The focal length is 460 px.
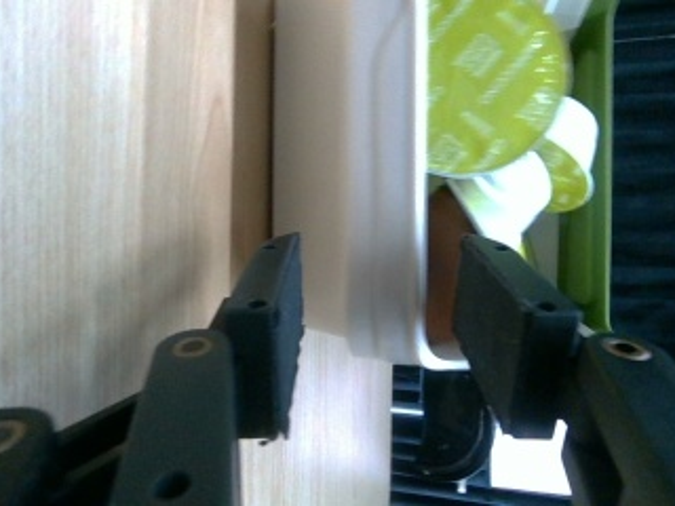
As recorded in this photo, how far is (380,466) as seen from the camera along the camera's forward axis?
489 mm

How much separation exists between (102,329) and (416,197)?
0.07 metres

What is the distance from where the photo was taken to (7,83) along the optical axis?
0.217 ft

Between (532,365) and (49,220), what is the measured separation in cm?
8.0

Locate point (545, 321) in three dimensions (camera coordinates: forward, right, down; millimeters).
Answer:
(68, 31, 10)

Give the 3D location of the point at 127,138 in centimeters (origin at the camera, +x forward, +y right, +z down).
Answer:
(9.2, -4.2, -2.3)

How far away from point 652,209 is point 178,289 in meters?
2.54

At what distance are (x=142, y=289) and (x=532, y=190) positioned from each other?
122 millimetres

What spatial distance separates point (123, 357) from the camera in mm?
92

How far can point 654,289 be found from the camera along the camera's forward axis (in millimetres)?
2126

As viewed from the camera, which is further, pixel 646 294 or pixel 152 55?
pixel 646 294

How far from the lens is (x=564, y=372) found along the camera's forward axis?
0.231 feet

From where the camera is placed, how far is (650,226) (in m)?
2.14

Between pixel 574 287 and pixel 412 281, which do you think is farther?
pixel 574 287

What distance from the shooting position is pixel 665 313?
6.921 feet

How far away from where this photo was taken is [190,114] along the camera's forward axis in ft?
0.37

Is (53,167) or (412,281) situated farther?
(412,281)

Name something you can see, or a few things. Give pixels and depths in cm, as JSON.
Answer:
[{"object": "white wall", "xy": [342, 159], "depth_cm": 10.1}, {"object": "green capsule", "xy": [494, 85], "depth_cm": 10.2}]
